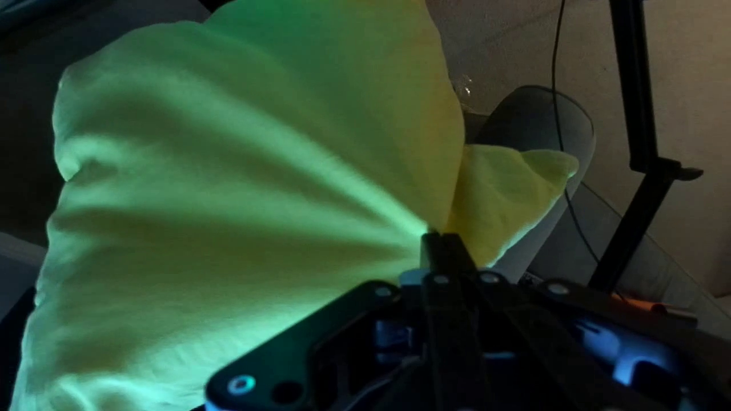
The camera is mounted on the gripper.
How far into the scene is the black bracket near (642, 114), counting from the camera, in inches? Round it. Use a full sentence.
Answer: The camera is separated from the black bracket near (642, 114) by 19 in.
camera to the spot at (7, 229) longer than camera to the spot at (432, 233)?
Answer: yes
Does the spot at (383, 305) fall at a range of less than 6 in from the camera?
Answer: yes
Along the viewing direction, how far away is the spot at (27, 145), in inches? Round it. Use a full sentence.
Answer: The z-distance from the camera to the spot at (27, 145) is 44 in.
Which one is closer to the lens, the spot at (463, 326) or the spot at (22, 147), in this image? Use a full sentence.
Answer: Of the spot at (463, 326) and the spot at (22, 147), the shallower in depth is the spot at (463, 326).
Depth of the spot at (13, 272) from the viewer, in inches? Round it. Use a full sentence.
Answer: The camera sees the spot at (13, 272) at a depth of 45 in.
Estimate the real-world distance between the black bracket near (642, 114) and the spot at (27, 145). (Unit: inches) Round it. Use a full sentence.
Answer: The vector from the black bracket near (642, 114) to the spot at (27, 145) has a length of 55 in.
